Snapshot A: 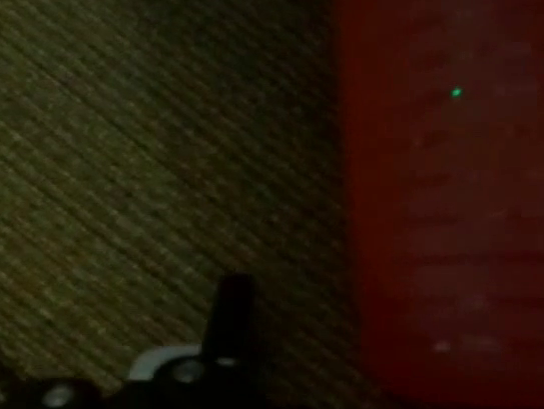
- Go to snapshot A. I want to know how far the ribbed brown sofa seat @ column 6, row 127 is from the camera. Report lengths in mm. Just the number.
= 167
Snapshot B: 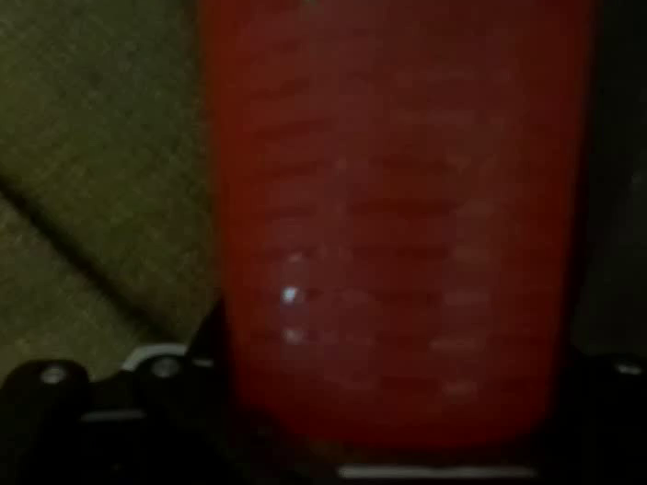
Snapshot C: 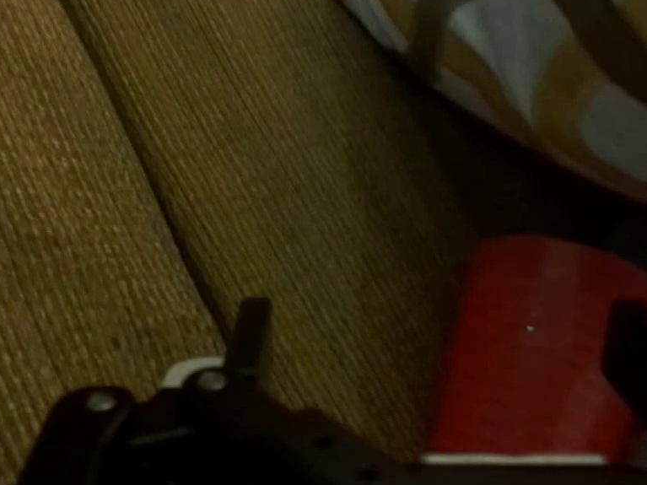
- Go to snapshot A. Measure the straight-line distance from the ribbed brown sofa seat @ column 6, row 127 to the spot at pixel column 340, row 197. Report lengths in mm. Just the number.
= 77
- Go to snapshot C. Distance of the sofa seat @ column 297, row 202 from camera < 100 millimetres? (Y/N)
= N
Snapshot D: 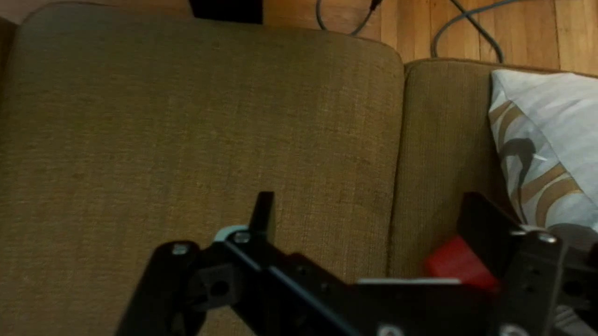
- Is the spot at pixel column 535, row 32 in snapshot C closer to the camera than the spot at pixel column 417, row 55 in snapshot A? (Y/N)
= N
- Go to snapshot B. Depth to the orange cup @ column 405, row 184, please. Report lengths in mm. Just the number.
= 113
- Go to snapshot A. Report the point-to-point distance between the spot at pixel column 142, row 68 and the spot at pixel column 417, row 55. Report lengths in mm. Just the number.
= 76
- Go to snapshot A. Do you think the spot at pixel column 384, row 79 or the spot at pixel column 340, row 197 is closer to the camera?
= spot at pixel column 384, row 79
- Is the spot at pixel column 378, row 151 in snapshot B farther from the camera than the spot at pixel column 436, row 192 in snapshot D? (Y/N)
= N
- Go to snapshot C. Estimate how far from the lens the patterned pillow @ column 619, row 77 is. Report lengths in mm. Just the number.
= 183
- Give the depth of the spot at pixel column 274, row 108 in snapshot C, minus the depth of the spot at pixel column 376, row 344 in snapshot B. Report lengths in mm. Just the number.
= 152
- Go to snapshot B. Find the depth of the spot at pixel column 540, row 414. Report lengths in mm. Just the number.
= 125
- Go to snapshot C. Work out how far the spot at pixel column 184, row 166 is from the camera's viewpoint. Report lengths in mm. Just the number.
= 243
